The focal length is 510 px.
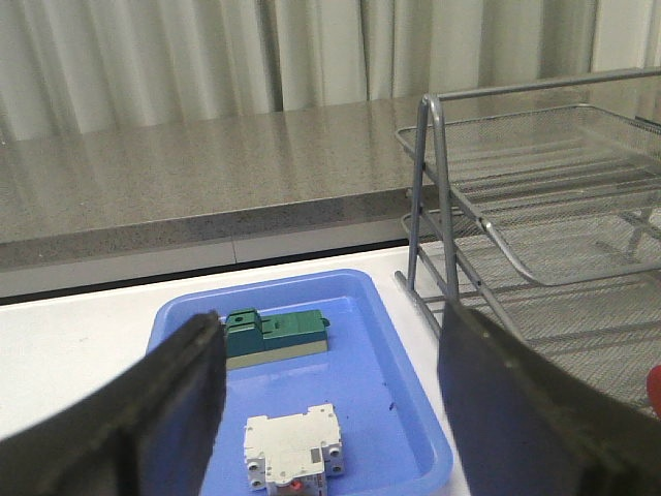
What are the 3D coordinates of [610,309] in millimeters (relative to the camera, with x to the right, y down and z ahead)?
(310, 94, 567)

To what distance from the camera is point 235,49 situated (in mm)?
1164

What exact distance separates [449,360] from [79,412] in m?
0.07

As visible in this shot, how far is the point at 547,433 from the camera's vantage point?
0.237ft

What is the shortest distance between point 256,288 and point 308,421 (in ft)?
0.79

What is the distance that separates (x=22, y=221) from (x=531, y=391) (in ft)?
2.64

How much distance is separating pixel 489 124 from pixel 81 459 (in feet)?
2.14

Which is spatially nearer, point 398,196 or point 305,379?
point 305,379

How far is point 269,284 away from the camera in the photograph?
64.1cm

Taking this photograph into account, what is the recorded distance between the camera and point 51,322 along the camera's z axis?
66.2 centimetres

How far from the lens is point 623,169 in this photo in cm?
55.7

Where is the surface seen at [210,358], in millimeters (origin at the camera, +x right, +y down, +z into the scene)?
(-24, 26, 100)

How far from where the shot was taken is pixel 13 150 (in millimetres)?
1106

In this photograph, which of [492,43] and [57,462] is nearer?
[57,462]

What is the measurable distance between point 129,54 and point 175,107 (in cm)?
15.0

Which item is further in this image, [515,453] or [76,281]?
[76,281]

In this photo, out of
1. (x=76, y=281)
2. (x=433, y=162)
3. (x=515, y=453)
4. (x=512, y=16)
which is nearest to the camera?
(x=515, y=453)

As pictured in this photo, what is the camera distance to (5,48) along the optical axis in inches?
42.74

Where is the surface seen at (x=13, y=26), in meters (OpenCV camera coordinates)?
(-0.676, -0.423, 1.086)

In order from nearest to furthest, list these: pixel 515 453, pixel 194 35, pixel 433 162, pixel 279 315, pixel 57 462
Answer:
pixel 57 462 < pixel 515 453 < pixel 433 162 < pixel 279 315 < pixel 194 35

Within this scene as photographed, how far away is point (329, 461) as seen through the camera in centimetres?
40.5

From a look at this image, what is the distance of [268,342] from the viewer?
53.9 centimetres

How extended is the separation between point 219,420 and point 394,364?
15.90 inches
